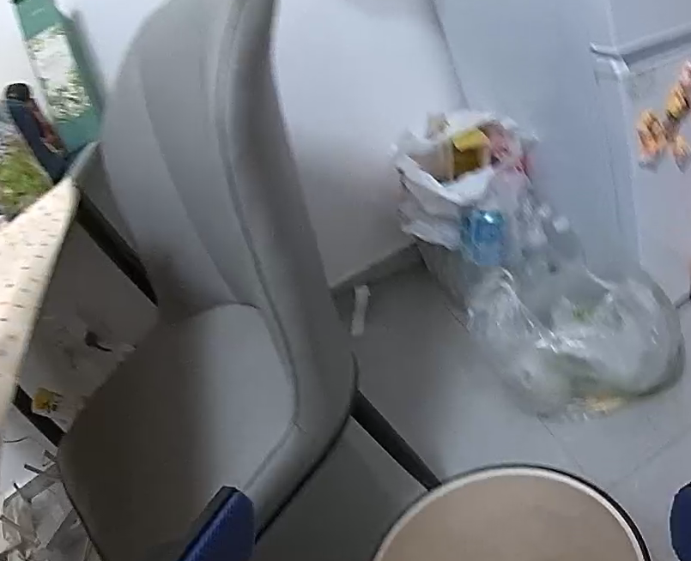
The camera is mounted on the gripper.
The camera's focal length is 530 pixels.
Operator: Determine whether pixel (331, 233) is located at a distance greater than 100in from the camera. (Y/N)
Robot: N
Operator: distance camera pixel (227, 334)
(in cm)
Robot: 74.5cm
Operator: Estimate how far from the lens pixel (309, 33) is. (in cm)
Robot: 103.5cm
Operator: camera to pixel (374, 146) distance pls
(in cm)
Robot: 119.7cm
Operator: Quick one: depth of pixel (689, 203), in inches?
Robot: 31.7in
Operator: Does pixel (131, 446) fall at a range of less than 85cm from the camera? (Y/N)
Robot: Y
